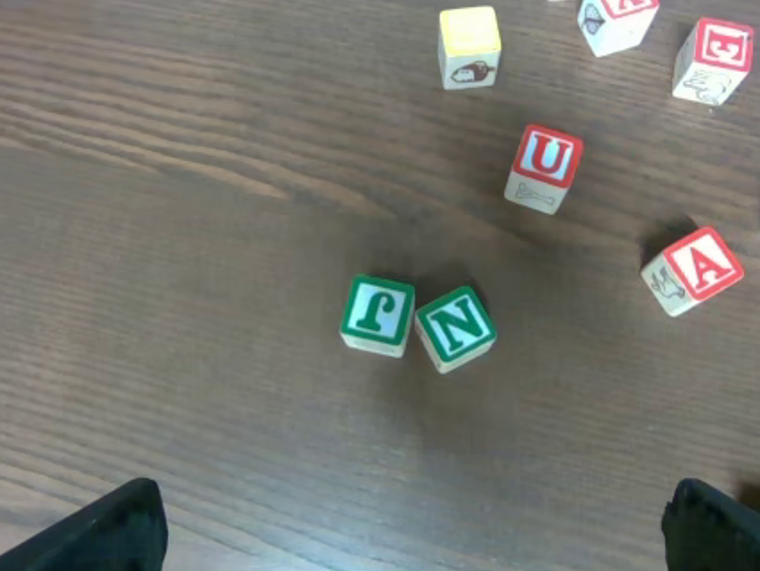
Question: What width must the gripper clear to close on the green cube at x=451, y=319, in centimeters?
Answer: 3.3 centimeters

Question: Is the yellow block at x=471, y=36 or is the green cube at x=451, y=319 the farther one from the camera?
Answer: the yellow block

